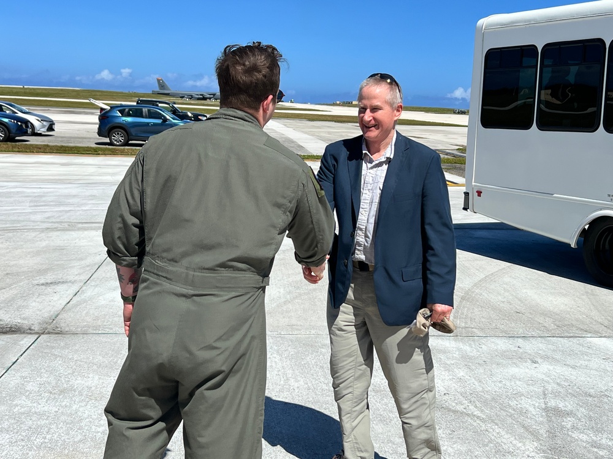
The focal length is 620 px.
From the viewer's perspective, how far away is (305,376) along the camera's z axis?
14.7 ft

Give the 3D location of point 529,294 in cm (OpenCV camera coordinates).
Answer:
(241, 70, 667)

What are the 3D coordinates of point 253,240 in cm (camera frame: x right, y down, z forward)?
(-17, 4, 200)

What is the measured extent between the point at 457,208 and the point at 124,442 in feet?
34.8

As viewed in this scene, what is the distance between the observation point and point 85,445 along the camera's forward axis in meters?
3.45

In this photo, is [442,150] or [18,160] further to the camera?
[442,150]

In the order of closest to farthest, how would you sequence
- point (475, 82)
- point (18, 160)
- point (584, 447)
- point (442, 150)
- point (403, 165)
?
point (403, 165) < point (584, 447) < point (475, 82) < point (18, 160) < point (442, 150)

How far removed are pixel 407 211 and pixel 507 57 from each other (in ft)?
19.1

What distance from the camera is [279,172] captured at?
80.4 inches

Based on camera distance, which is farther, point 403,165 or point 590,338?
point 590,338

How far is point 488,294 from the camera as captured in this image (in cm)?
666

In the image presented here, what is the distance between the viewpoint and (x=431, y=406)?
10.3 ft

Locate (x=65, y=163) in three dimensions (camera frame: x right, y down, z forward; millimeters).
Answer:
(-6597, -1802, 16906)

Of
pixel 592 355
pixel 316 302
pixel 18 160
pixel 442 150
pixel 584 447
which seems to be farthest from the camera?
pixel 442 150

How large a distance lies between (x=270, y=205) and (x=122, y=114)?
881 inches

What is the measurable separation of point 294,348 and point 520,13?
5.43 m

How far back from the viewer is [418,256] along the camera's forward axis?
10.0 ft

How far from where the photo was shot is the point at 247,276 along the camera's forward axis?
2.02 meters

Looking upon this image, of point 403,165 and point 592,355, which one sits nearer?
point 403,165

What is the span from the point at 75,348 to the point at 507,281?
4.75 m

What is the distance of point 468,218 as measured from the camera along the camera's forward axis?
1115 centimetres

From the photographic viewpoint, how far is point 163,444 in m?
2.14

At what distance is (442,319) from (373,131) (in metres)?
0.98
